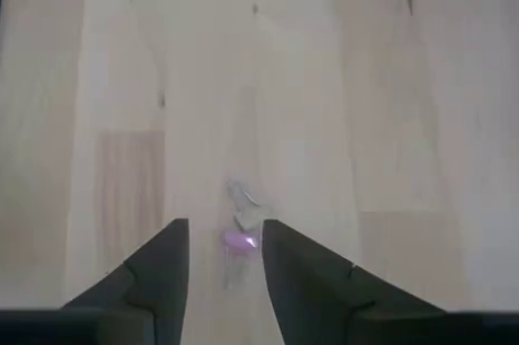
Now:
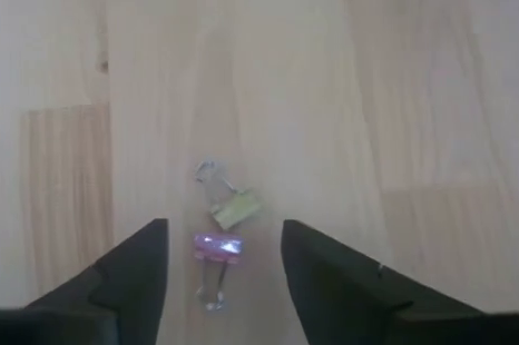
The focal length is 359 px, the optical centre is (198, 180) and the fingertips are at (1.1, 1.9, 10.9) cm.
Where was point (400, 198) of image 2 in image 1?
[372, 218]
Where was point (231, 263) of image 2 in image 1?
[248, 255]
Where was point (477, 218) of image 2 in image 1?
[426, 237]
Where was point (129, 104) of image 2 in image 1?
[180, 133]
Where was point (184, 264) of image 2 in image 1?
[214, 254]
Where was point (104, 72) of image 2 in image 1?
[162, 107]
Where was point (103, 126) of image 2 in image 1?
[159, 148]
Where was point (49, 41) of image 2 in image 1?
[121, 81]
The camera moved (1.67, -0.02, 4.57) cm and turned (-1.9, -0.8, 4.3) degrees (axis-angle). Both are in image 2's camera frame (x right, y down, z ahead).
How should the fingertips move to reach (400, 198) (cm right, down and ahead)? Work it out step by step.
Same point in image 1: (372, 218)
Lens distortion: small
Without the rotation = (372, 218) rotated by (1.9, 0.8, -4.3) degrees = (380, 193)
Parallax in x = 380 - 400 = -20 px
Pixels from centre = 380 - 198 = 182 px
Depth = (focal length × move right - pixels from centre × move ahead) / parallax = (359 × 1.67 - 182 × 4.57) / (-20) = (599.53 - 831.74) / (-20) = -232.21 / (-20) = 11.6 cm
Right of the camera = (x - centre x) × depth / focal length = (400 - 198) × 11.6 / 359 = 6.5 cm
Down from the camera = (y - centre y) × depth / focal length = (198 - 180) × 11.6 / 359 = 0.6 cm
Offset = (right, down, depth) - fingertips = (6.5, 0.6, 11.6) - (1.1, 1.9, 10.9) = (5.4, -1.3, 0.7) cm
Between the fingers? no
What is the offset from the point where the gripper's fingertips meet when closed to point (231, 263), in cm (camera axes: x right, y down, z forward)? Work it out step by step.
Same point in image 1: (248, 255)
Lens distortion: small
Without the rotation = (248, 255) rotated by (1.9, 0.8, -4.3) degrees = (258, 239)
Parallax in x = 258 - 231 = 27 px
Pixels from centre = 258 - 198 = 60 px
Depth = (focal length × move right - pixels from centre × move ahead) / parallax = (359 × 1.67 - 60 × 4.57) / 27 = (599.53 - 274.2) / 27 = 325.33 / 27 = 12.0 cm
Right of the camera = (x - centre x) × depth / focal length = (231 - 198) × 12.0 / 359 = 1.1 cm
Down from the camera = (y - centre y) × depth / focal length = (263 - 180) × 12.0 / 359 = 2.8 cm
Offset = (right, down, depth) - fingertips = (1.1, 2.8, 12.0) - (1.1, 1.9, 10.9) = (0.0, 0.9, 1.1) cm
Between the fingers? maybe
